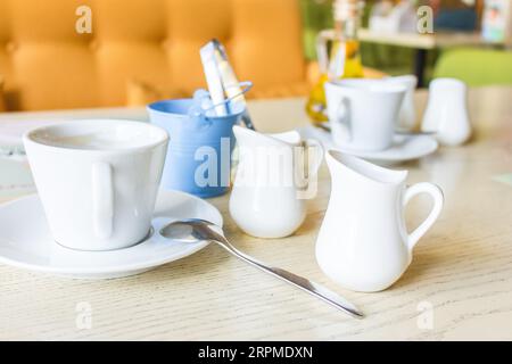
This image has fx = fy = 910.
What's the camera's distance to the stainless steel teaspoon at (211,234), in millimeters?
Maybe 580 millimeters.
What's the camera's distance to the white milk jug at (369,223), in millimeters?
Maybe 532 millimeters.
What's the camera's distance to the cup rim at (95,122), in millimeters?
Maybe 600 millimeters.
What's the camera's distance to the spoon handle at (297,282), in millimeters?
Maybe 543 millimeters.
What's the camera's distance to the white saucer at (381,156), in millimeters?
Maybe 793 millimeters.
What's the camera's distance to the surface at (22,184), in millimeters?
Maybe 719 millimeters.
